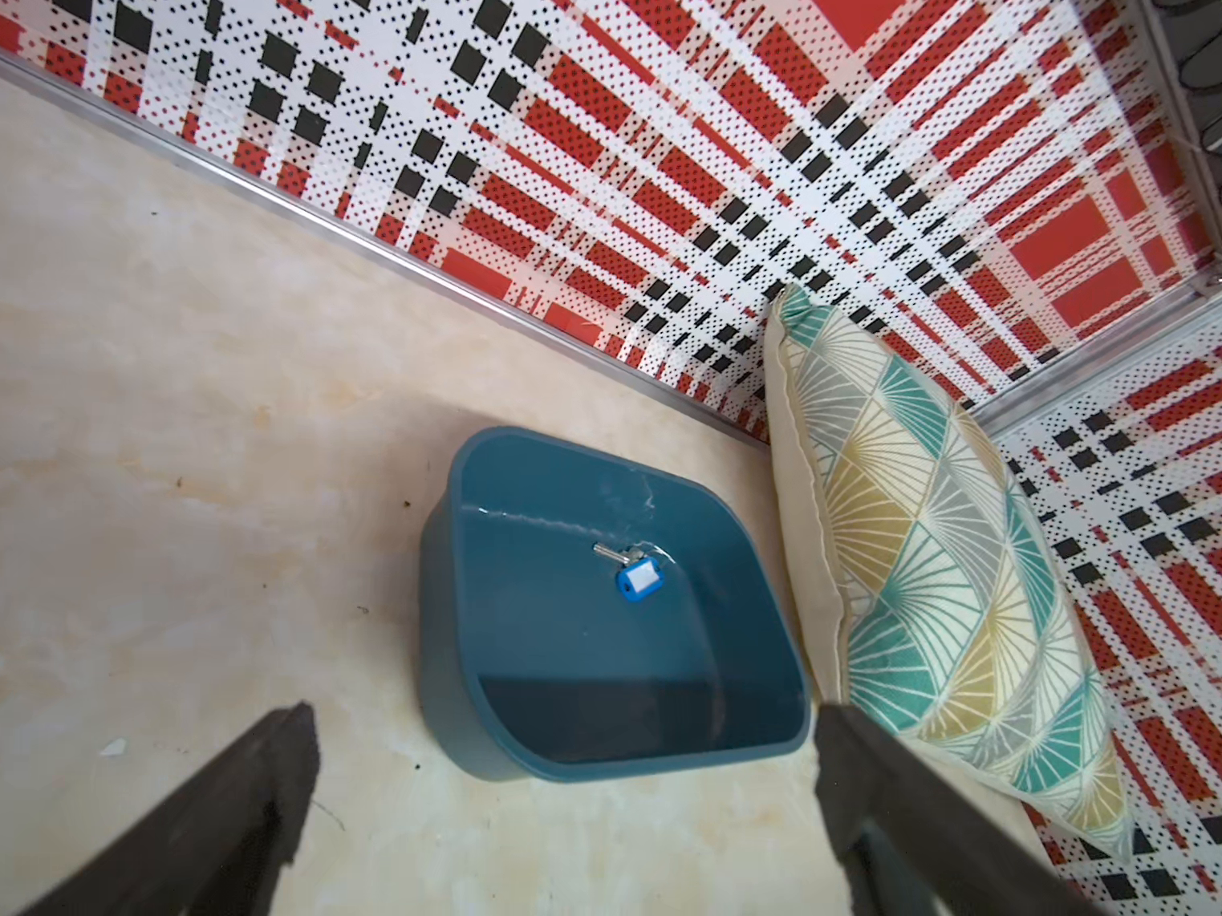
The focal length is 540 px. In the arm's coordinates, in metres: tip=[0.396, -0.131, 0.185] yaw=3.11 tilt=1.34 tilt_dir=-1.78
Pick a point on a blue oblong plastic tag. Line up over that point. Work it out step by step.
Blue oblong plastic tag: at (638, 577)
Spot straight below the gripper: (277, 889)
Gap right in the image ≈ 0.183 m
Gap up in the image ≈ 0.178 m
Image right, in the arm's axes = (cos(yaw), sin(yaw)) = (cos(3.11), sin(3.11)) = (-1.000, 0.032)
Image up, in the arm's axes = (-sin(yaw), cos(yaw)) = (-0.032, -1.000)
Move = gap right × image right + gap up × image up = 0.183 × (-1.000, 0.032) + 0.178 × (-0.032, -1.000) = (-0.189, -0.172) m
Goal = tip + move = (0.396, -0.131) + (-0.189, -0.172) = (0.207, -0.303) m
Distance to move = √((-0.189)² + (-0.172)²) = 0.256 m
Lined up to begin with (within 0.02 m)? 0.256 ≥ 0.02, so no
